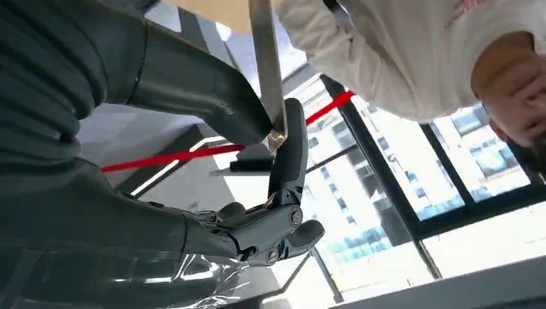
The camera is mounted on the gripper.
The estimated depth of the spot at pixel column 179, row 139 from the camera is 303 cm.
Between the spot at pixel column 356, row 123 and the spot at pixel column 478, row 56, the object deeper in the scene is the spot at pixel column 356, row 123.
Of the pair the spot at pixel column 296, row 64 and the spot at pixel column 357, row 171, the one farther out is the spot at pixel column 357, row 171.
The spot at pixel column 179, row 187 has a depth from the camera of 307 cm.
